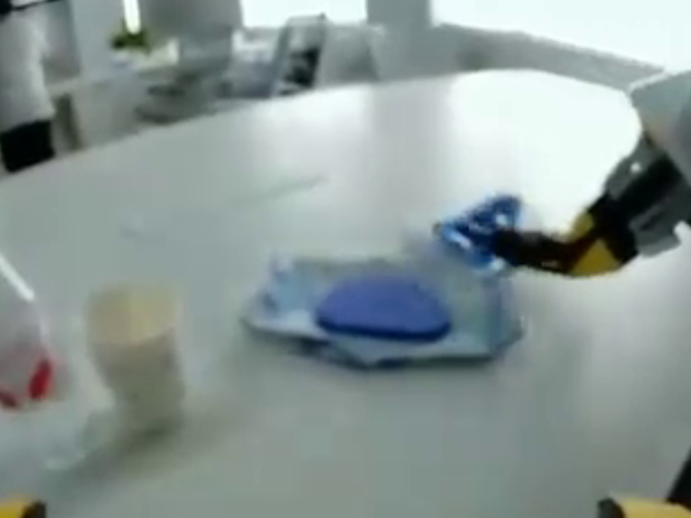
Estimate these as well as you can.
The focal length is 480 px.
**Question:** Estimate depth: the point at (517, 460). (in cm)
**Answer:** 26.6 cm, roughly.

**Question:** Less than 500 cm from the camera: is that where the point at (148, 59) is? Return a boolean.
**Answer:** True

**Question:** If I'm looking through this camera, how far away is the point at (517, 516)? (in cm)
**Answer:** About 23.0 cm.

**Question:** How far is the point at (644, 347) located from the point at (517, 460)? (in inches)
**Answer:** Roughly 7.1 in in a straight line.

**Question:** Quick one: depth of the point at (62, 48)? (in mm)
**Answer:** Roughly 4293 mm from the viewpoint.

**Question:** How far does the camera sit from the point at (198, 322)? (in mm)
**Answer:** About 397 mm from the camera.

